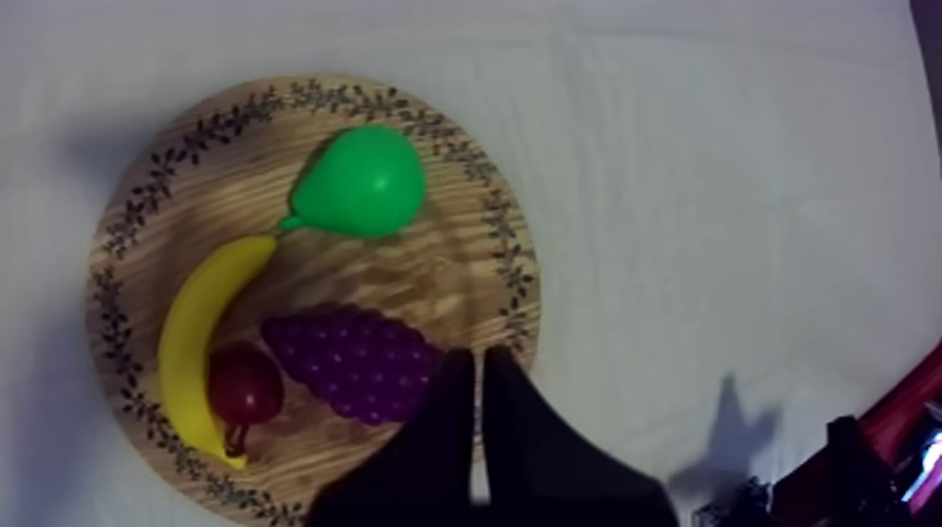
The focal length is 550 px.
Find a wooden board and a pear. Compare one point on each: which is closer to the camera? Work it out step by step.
Wooden board: pixel (456, 268), depth ≈ 40.9 cm
Pear: pixel (360, 184), depth ≈ 32.7 cm
Comparison: 32.7 < 40.9
Answer: pear
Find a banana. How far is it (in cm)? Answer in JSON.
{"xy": [195, 334], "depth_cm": 30.9}
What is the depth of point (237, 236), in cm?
34.9
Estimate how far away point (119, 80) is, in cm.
31.2
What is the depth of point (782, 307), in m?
0.55
